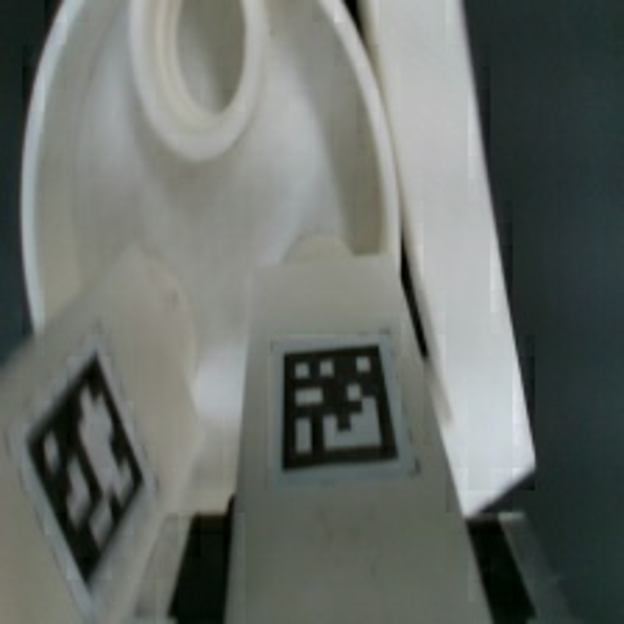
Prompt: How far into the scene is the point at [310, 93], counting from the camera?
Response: 0.130 m

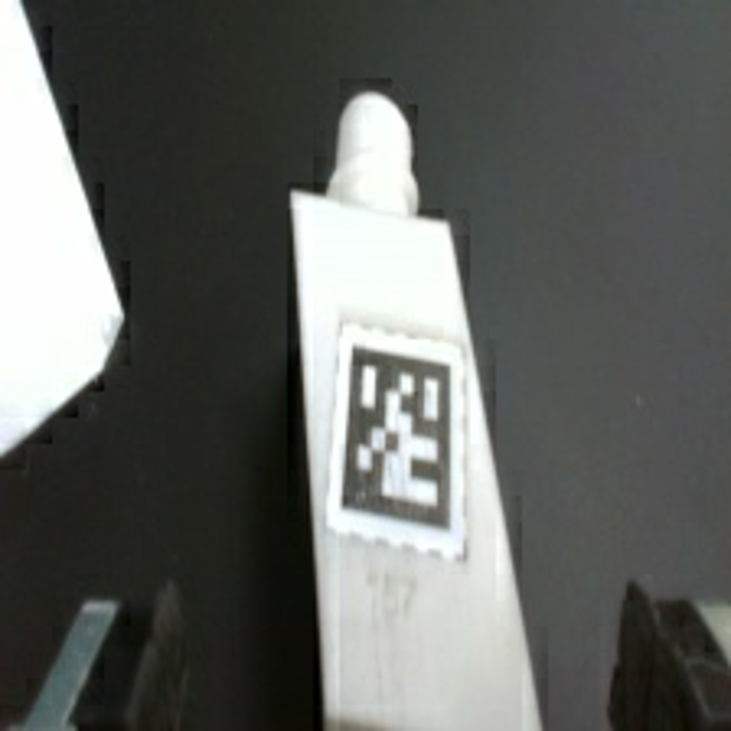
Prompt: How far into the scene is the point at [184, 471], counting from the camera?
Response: 0.130 m

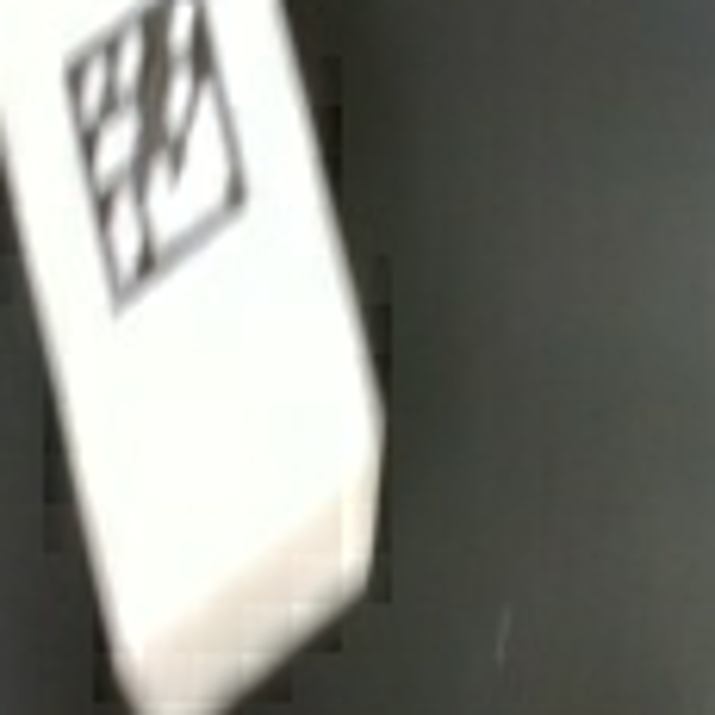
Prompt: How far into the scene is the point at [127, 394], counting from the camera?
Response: 0.118 m

